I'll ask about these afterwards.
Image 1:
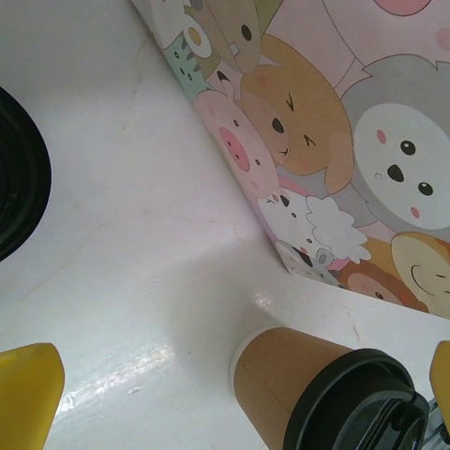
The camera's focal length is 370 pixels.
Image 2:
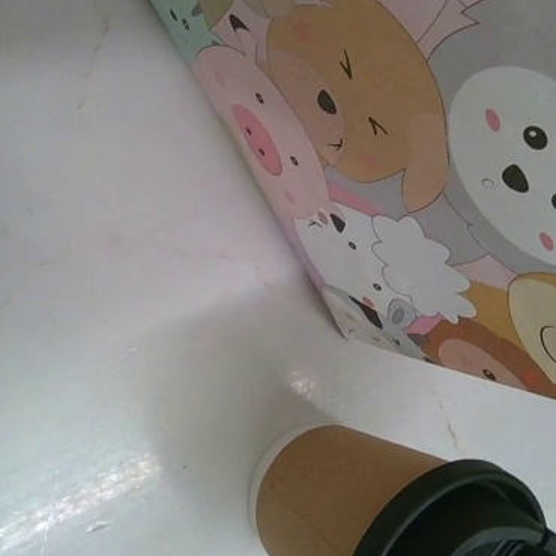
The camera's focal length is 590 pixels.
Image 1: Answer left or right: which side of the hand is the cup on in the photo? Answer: right
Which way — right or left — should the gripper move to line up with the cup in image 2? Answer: right
